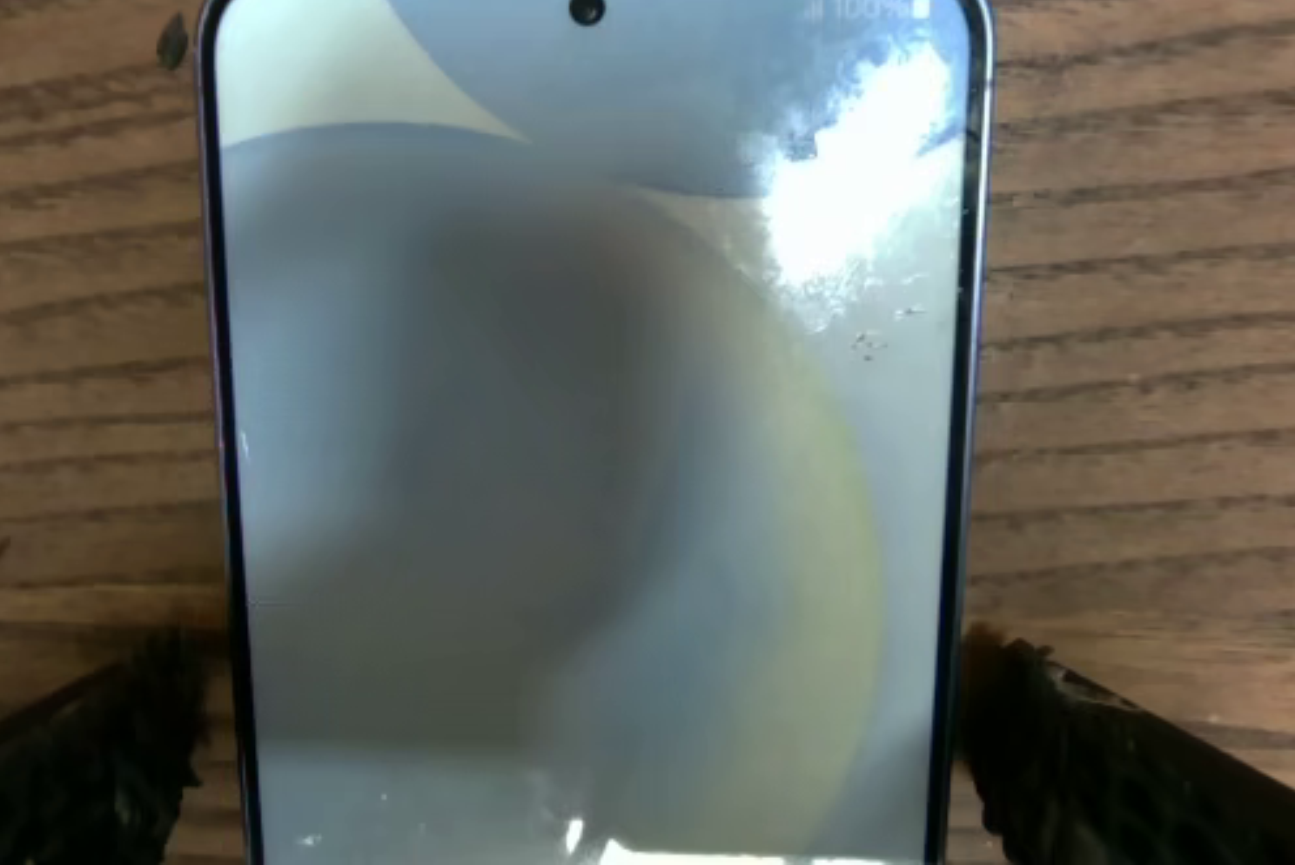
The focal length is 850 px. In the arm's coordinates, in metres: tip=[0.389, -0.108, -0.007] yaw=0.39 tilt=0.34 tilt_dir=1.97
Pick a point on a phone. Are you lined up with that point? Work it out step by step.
Phone: pixel (599, 163)
Going straight down, the gripper lands at: (589, 696)
Gap right in the picture ≈ 0.001 m
Gap up in the picture ≈ 0.057 m
Picture right, in the arm's axes = (cos(yaw), sin(yaw)) = (cos(0.39), sin(0.39)) = (0.925, 0.380)
Picture up, in the arm's axes = (-sin(yaw), cos(yaw)) = (-0.380, 0.925)
Move = gap right · picture right + gap up · picture up = 0.001 · (0.925, 0.380) + 0.057 · (-0.380, 0.925) = (-0.021, 0.053) m
Goal = tip + move = (0.389, -0.108) + (-0.021, 0.053) = (0.368, -0.055) m
Distance to move = √((-0.021)² + 0.053²) = 0.057 m
Lined up (within 0.02 m)? 0.057 ≥ 0.02, so no
